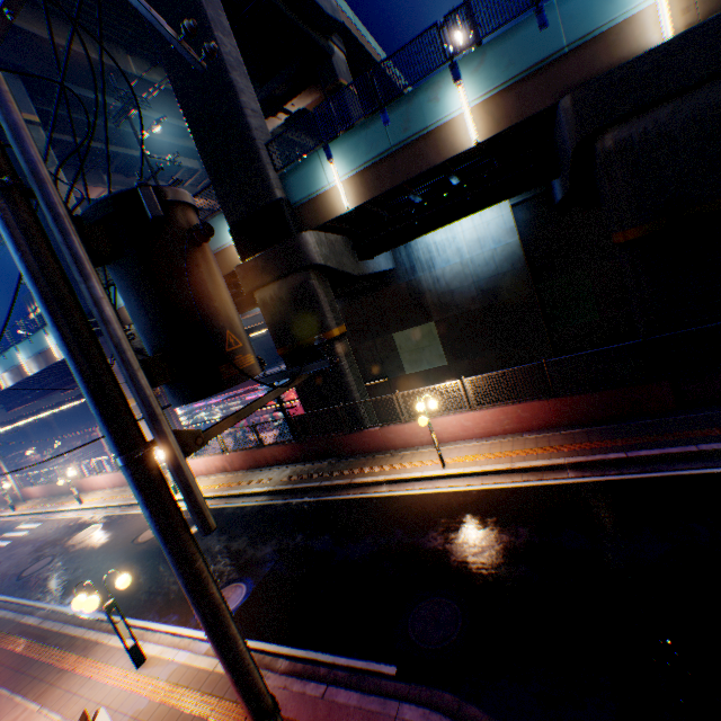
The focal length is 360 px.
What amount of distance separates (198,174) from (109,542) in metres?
37.0

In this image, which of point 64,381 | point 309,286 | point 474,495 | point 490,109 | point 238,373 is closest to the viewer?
point 238,373

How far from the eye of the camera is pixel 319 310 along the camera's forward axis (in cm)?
1547

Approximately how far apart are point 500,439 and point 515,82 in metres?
11.2

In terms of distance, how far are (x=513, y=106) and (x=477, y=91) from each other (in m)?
1.25

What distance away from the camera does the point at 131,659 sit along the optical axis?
27.4ft

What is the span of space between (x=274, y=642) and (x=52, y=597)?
11.0 metres

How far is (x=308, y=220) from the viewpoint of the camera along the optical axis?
15.2 metres

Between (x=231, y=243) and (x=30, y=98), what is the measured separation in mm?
17299

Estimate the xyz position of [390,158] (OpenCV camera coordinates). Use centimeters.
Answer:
(109, -738, 1316)

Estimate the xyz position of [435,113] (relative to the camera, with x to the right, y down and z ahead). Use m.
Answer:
(2.52, -8.33, 12.15)

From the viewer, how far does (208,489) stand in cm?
1723

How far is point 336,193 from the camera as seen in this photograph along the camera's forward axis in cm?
1436

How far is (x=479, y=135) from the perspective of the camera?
1187 cm

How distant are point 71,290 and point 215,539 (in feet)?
42.5

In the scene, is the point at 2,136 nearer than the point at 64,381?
Yes

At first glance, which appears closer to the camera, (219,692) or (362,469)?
(219,692)

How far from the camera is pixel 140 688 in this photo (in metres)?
7.47

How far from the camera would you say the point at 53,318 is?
7.30 feet

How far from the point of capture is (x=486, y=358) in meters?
22.7

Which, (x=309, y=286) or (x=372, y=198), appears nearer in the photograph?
(x=372, y=198)

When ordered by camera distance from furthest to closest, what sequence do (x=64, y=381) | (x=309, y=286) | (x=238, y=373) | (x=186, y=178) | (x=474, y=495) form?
(x=186, y=178), (x=64, y=381), (x=309, y=286), (x=474, y=495), (x=238, y=373)

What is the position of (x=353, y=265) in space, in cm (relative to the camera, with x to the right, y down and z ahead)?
(-36, -468, 1773)
